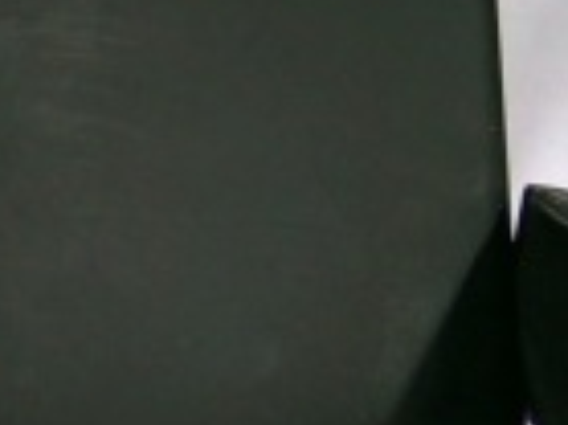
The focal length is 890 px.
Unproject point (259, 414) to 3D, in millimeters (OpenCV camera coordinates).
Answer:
(-3, 19, 85)

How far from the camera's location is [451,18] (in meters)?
0.101

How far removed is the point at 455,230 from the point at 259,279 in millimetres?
21

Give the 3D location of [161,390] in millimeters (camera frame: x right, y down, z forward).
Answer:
(-12, 17, 83)

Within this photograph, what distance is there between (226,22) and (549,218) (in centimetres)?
3.7

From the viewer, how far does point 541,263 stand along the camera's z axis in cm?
9.1

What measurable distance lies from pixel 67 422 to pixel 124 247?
0.70 inches

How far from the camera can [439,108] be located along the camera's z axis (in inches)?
3.84

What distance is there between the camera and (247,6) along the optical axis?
95 millimetres

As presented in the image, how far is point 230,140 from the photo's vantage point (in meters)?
0.091

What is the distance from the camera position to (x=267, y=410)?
0.280ft

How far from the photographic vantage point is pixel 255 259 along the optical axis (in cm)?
8.8

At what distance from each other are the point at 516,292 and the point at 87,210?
4.4 centimetres

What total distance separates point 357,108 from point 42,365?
4.1 centimetres

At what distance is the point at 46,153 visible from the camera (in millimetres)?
86

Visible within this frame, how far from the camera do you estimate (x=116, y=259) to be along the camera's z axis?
85 mm

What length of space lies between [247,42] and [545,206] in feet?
0.108

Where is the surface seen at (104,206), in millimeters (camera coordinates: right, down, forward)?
(-18, -1, 86)
